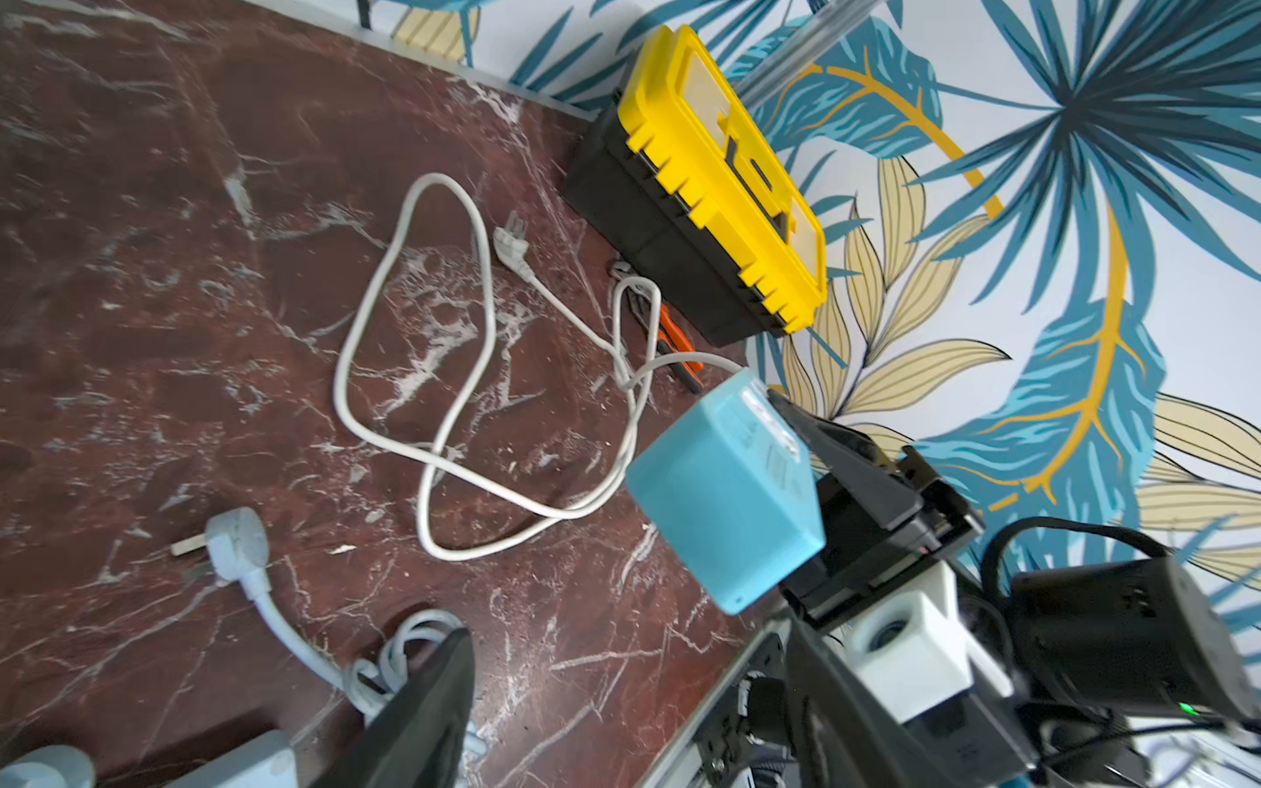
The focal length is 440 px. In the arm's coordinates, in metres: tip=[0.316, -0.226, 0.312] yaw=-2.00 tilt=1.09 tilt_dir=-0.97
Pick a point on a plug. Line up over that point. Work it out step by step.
Plug: at (234, 529)
Where the gripper would land: (312, 608)
Error right in the image ≈ -0.055 m
Error up in the image ≈ 0.040 m
Image right, in the arm's axes = (cos(yaw), sin(yaw)) = (cos(-2.00), sin(-2.00)) = (-0.416, -0.909)
Image up, in the arm's axes = (-sin(yaw), cos(yaw)) = (0.909, -0.416)
Move = error right × image right + error up × image up = -0.055 × (-0.416, -0.909) + 0.040 × (0.909, -0.416) = (0.059, 0.033) m
New position = tip + move = (0.316, -0.226) + (0.059, 0.033) = (0.375, -0.193) m
Distance to move = √(0.059² + 0.033²) = 0.068 m
Already lined up (within 0.02 m)? 0.068 ≥ 0.02, so no
